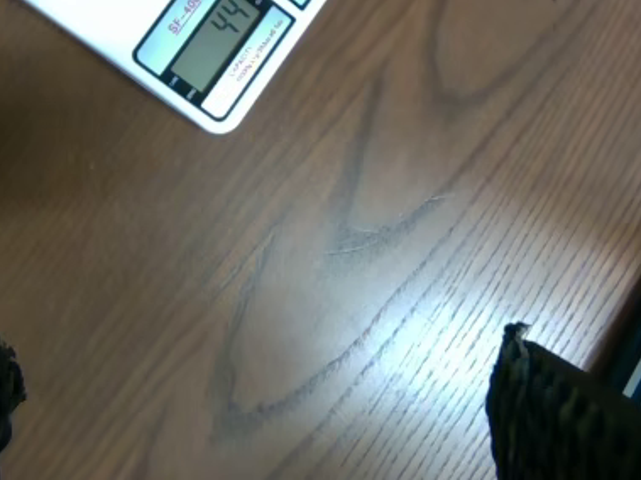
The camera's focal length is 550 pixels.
wrist image vertical delta from the gripper axis to the display at (227, 32):
Up: 0.015 m
the display at (227, 32) side-to-side offset from the gripper axis:
Left: 0.016 m
end effector to the display at (227, 32) axial:
0.209 m
